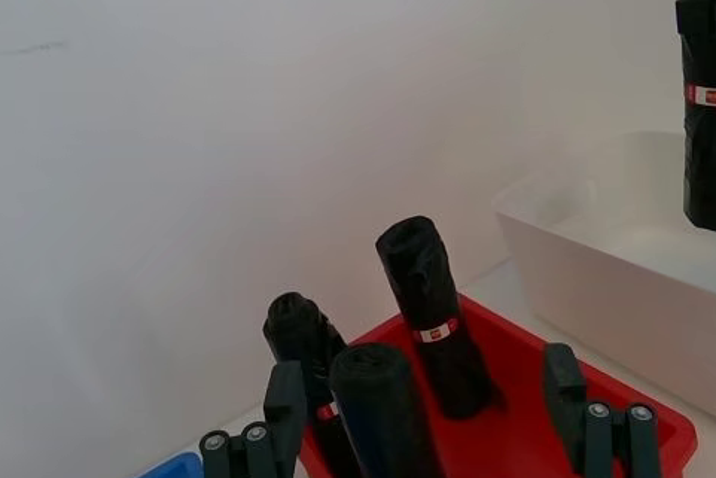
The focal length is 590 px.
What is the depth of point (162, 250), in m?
0.465
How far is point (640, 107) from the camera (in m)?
0.724
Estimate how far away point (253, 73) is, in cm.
48.5
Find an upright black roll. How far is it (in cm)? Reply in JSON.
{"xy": [377, 420], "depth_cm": 27.0}
